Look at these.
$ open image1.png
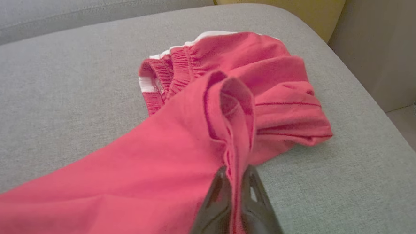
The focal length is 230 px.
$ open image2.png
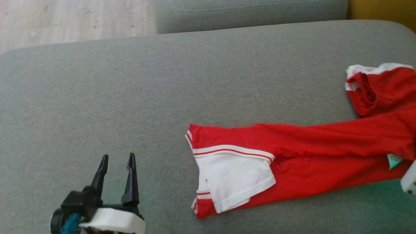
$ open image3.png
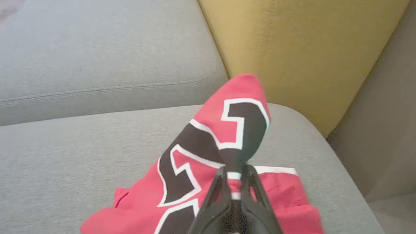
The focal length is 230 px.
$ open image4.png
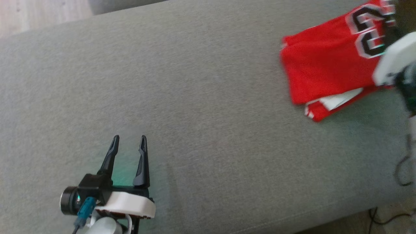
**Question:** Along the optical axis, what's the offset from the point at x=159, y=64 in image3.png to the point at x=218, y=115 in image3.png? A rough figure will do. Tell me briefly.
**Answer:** Close to -42 cm.

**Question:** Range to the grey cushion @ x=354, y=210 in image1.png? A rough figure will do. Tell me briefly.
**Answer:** 17 cm, roughly.

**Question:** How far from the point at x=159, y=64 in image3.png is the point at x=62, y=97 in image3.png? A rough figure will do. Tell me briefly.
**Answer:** 20 cm

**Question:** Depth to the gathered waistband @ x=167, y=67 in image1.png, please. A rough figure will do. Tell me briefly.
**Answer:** Depth: 24 cm.

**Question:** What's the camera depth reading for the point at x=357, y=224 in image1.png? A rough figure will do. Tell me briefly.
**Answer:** Roughly 17 cm from the viewpoint.

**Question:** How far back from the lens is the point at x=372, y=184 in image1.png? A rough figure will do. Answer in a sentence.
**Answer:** That's 19 cm.

